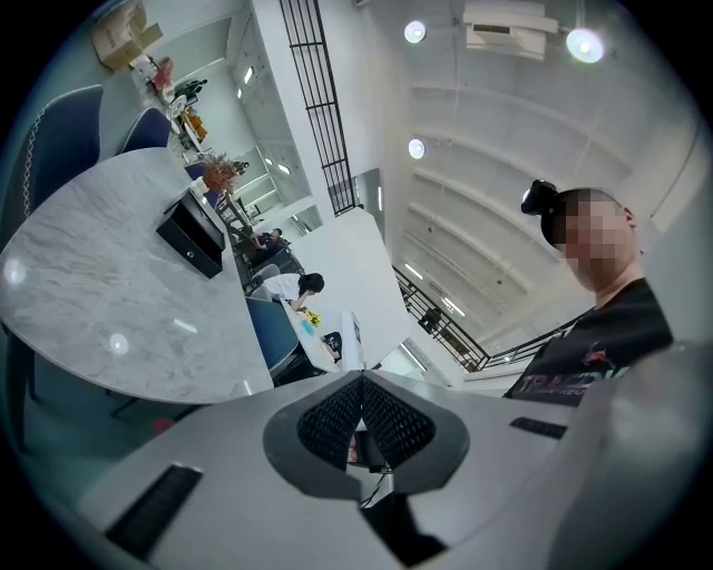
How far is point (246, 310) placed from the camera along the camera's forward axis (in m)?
0.611

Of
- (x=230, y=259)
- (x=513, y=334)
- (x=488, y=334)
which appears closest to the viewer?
(x=230, y=259)

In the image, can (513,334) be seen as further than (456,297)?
No

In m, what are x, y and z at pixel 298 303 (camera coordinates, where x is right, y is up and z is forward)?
(-0.577, -0.163, 1.533)

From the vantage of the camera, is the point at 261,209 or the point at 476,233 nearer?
the point at 476,233

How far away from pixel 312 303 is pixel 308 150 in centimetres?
340.7

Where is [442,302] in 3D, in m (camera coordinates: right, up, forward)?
(3.337, -0.644, 6.307)

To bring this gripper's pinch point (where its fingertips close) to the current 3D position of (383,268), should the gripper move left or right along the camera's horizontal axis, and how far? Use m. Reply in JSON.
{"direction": "right", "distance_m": 0.555}

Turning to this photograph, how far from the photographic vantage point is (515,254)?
3552 mm

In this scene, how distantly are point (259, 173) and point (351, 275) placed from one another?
4778 mm

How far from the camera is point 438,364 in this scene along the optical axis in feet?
14.347

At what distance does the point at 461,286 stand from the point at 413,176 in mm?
4163

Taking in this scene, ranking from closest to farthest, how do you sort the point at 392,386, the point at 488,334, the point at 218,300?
the point at 392,386, the point at 218,300, the point at 488,334

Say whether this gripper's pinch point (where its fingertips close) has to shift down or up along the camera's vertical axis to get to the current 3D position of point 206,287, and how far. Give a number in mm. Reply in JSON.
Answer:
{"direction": "up", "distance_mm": 49}

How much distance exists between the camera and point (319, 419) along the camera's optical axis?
0.066 m

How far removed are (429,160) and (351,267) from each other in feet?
12.803

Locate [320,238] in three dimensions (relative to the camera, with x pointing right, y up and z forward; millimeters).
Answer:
(-938, 1148, 3926)

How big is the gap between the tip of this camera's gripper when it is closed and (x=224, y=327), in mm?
484

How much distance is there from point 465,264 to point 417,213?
8.029 feet

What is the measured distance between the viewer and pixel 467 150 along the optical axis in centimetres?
304.6

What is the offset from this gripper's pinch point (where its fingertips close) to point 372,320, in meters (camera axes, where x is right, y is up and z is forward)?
(0.262, -0.627, 3.211)

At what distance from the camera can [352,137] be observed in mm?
3291

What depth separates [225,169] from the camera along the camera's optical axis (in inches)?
24.97

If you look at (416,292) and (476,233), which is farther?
(416,292)

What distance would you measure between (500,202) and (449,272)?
3010 mm

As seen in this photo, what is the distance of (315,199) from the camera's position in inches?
160.10

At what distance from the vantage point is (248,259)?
10.476ft
